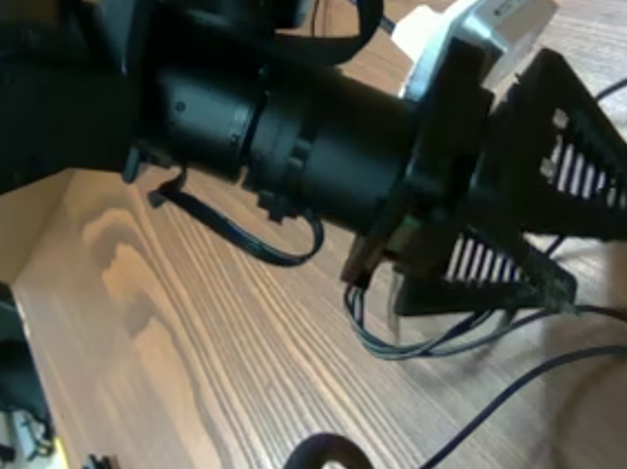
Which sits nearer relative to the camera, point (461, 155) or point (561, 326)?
point (461, 155)

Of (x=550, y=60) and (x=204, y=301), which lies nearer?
(x=550, y=60)

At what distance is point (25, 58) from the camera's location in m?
0.216

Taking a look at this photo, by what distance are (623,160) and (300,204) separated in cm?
11.4

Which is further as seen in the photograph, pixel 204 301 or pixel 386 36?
pixel 204 301

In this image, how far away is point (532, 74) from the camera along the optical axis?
24.9 cm

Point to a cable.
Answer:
(326, 445)

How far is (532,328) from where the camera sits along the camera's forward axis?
379 millimetres

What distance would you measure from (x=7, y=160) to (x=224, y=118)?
0.247 feet

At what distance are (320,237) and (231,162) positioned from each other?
0.706ft

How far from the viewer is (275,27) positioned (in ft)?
0.845

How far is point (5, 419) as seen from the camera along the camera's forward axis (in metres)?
2.528

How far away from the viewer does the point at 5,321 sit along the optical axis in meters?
2.404

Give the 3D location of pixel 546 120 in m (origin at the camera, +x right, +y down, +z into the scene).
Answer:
(0.077, -0.038, 0.245)

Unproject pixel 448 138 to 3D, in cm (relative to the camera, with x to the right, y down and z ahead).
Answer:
(4.4, -3.2, 24.2)

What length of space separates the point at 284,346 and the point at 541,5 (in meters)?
0.290

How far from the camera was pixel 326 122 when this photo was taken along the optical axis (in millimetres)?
257

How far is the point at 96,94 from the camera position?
0.231 metres
